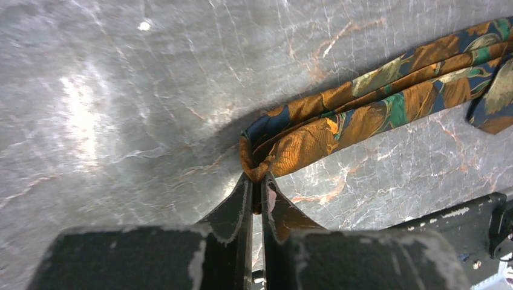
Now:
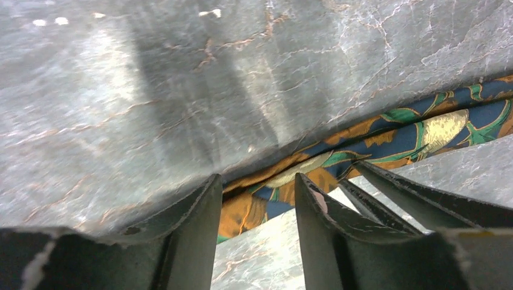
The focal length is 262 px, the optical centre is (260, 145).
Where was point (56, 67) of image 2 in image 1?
out of view
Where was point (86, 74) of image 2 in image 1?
out of view
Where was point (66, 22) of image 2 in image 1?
out of view
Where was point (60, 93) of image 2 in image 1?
out of view
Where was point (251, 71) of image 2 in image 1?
out of view
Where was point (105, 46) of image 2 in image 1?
out of view
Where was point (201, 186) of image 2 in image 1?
on the gripper
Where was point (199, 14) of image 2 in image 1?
out of view
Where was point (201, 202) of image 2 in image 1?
on the gripper
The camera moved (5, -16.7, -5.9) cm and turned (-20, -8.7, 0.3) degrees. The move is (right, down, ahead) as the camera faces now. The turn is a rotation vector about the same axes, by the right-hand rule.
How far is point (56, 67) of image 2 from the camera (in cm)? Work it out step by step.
In image 1: out of view, so can't triangulate
Depth ~ 10.8 cm
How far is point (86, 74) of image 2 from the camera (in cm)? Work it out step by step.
In image 1: out of view, so can't triangulate
Depth ~ 11.2 cm
